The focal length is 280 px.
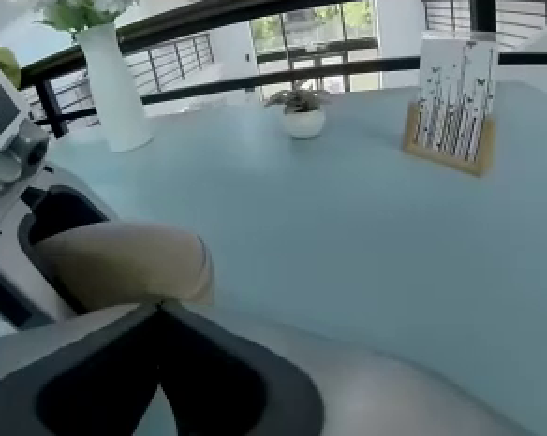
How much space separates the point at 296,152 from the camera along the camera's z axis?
0.401 metres

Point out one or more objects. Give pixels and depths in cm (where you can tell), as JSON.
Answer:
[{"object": "card stand", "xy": [452, 113]}, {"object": "small pot", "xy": [300, 120], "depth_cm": 40.3}]

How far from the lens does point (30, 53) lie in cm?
324.6

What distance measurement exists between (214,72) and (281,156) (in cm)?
586.2

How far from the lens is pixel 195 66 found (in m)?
5.112

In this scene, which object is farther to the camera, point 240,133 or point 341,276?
point 240,133

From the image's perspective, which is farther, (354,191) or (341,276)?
(354,191)

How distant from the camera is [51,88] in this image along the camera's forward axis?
2.528 ft

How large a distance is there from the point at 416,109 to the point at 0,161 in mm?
418

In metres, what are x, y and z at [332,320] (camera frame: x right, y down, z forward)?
(0.041, 0.068, 0.199)

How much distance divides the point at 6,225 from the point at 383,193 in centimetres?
32.2

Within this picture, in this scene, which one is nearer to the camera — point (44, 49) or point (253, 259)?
point (253, 259)

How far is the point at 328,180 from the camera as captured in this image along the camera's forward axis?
334 mm

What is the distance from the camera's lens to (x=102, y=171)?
41.2cm

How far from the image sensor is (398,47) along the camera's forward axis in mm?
5725

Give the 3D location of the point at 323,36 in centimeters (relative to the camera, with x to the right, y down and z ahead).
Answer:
(136.6, -393.9, 583.6)

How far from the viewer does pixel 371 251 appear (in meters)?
0.246

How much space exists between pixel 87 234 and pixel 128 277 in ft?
0.126
